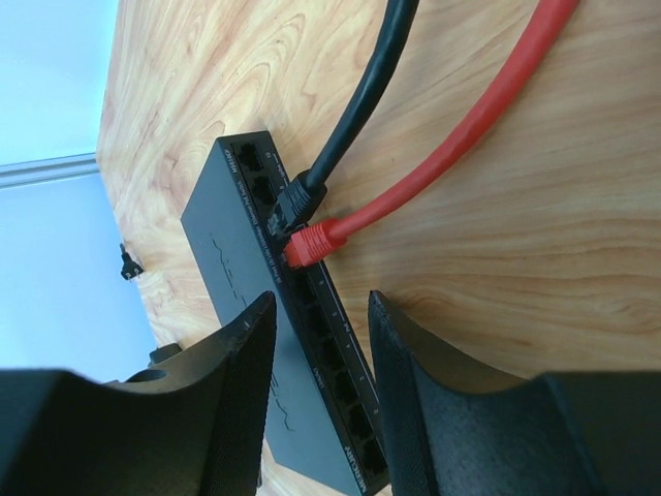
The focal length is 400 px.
Along the approach direction, how far must the gripper still advance to reach the red plug at (311, 243), in millimetres? Answer in JSON. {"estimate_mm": 15}
Measured only along the gripper's pointing direction, how far away from the fingertips is the black plug at (296, 204), in millimetres? Answer in JSON. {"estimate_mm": 23}
How far must I translate sideways so my jaws align with the black plug at (296, 204), in millimetres? Answer in JSON. Count right as positive. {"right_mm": -9}
